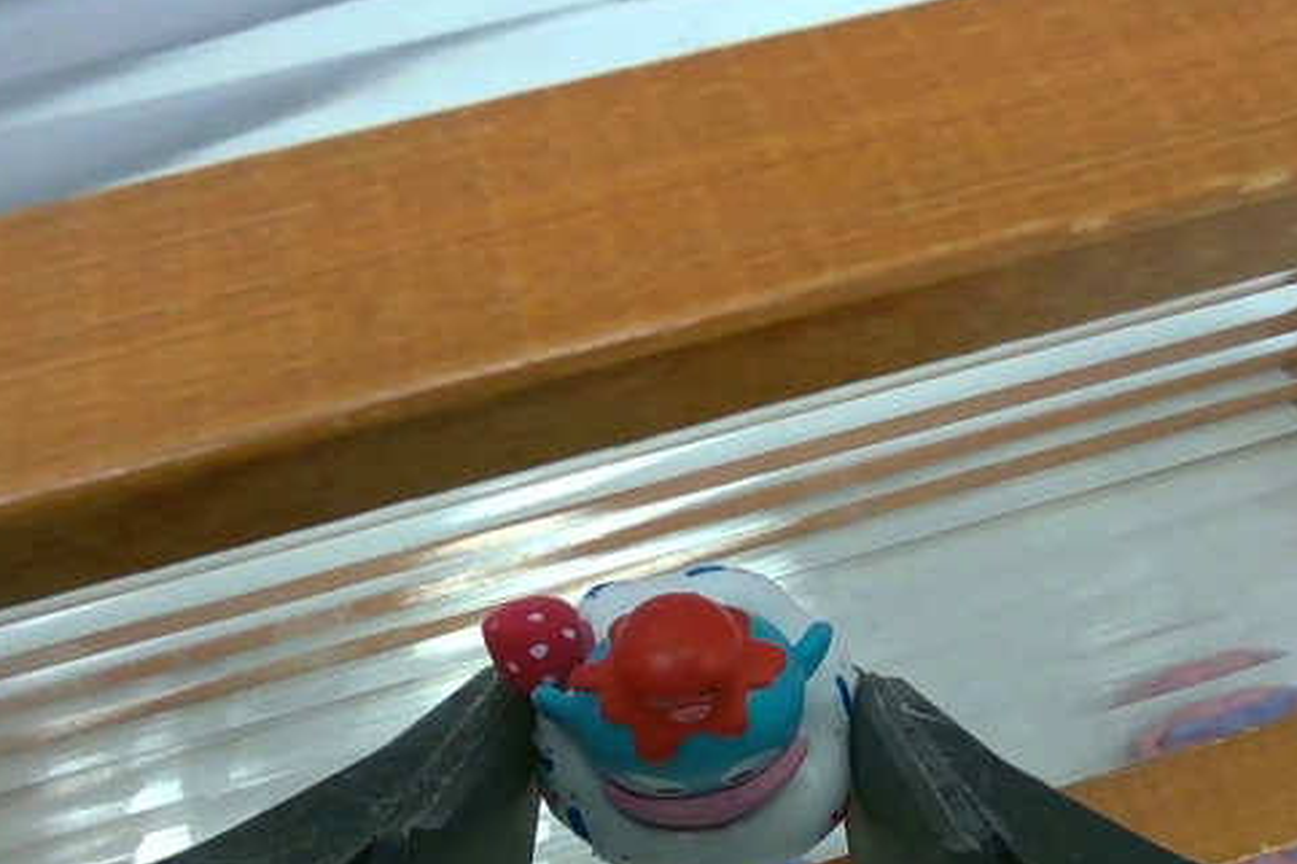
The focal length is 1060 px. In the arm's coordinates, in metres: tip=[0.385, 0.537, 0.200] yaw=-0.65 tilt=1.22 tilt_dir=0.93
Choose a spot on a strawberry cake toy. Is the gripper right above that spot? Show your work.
Strawberry cake toy: at (690, 695)
Where the gripper would land: (673, 638)
Gap right in the picture ≈ 0.003 m
Gap up in the picture ≈ -0.014 m
Picture right, in the arm's axes = (cos(yaw), sin(yaw)) = (cos(-0.65), sin(-0.65)) = (0.796, -0.605)
Picture up, in the arm's axes = (-sin(yaw), cos(yaw)) = (0.605, 0.796)
Move = gap right · picture right + gap up · picture up = 0.003 · (0.796, -0.605) + (-0.014) · (0.605, 0.796) = (-0.006, -0.013) m
New position = tip + move = (0.385, 0.537) + (-0.006, -0.013) = (0.379, 0.524) m
Distance to move = √((-0.006)² + (-0.013)²) = 0.014 m
Lined up (within 0.02 m)? 0.014 < 0.02, so yes
